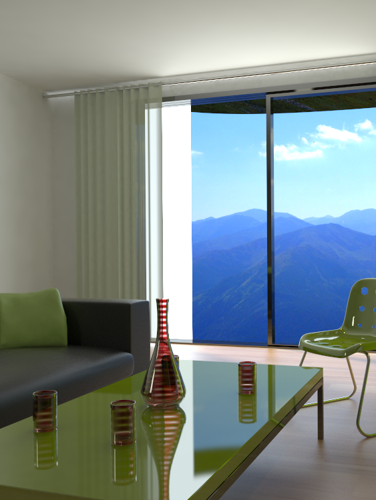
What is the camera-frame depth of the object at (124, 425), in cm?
177.9
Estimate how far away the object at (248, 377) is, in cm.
240.1
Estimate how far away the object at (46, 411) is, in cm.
191.3
